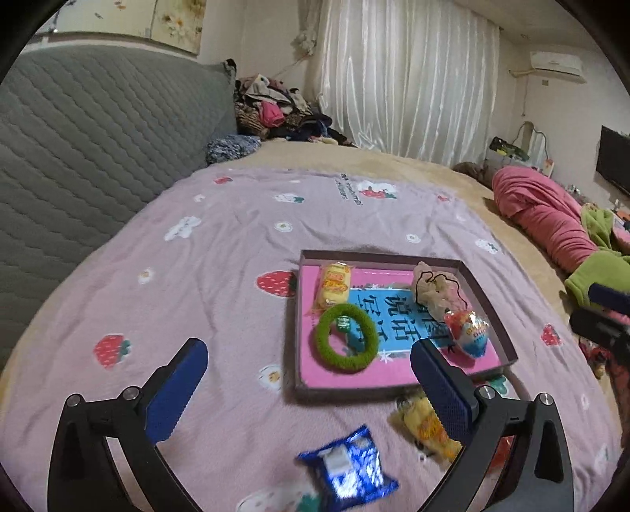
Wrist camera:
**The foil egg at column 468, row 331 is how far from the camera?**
approximately 25.5 centimeters

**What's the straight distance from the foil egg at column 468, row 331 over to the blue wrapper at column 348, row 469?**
approximately 21.6 centimeters

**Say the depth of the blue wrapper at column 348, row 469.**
approximately 15.1 centimeters

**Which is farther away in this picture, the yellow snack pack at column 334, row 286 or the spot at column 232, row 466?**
the yellow snack pack at column 334, row 286

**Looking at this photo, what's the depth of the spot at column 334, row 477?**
approximately 14.4 centimeters

